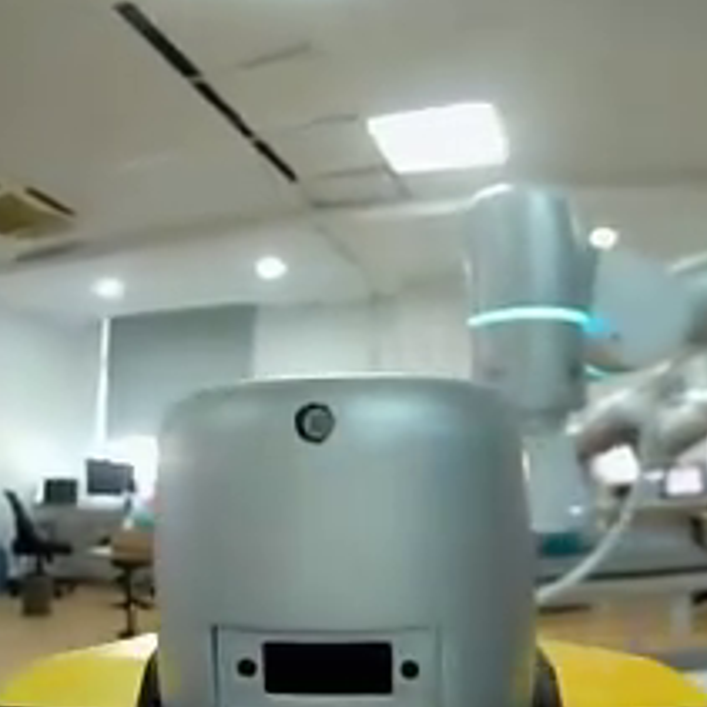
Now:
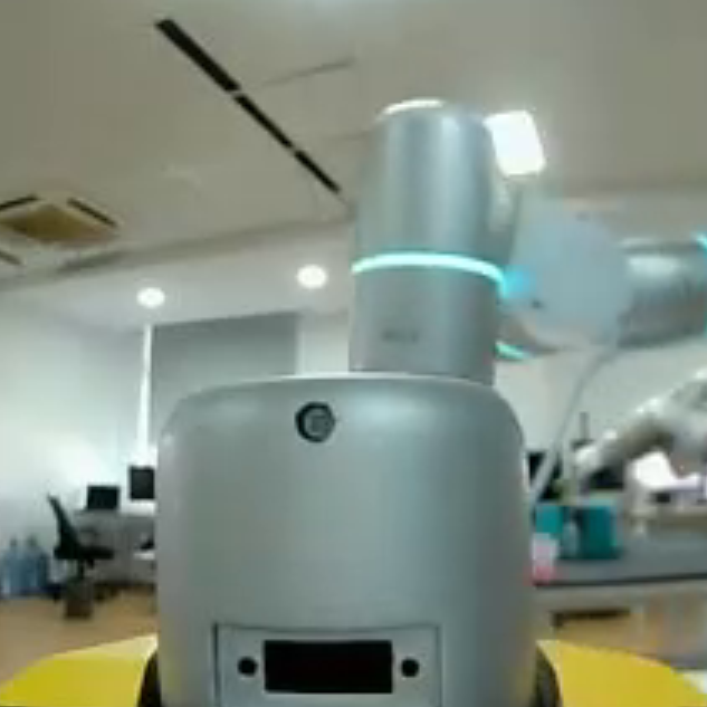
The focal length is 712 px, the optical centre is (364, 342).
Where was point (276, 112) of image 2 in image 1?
[236, 99]
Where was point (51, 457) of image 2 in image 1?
[8, 450]
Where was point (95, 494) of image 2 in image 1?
[52, 488]
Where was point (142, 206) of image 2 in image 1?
[100, 195]
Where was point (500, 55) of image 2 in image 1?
[464, 44]
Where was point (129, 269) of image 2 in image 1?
[86, 260]
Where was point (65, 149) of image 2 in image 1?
[23, 136]
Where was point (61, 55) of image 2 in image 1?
[20, 39]
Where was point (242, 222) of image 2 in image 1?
[201, 212]
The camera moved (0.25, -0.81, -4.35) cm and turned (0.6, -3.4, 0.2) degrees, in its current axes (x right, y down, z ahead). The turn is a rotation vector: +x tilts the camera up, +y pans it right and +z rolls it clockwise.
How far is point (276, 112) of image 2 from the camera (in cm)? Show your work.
Same point in image 1: (236, 99)
Lens distortion: too large to triangulate
Depth: about 314.1 cm
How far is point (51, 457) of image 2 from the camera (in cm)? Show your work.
Same point in image 1: (8, 450)
Lens distortion: too large to triangulate
Depth: about 554.5 cm
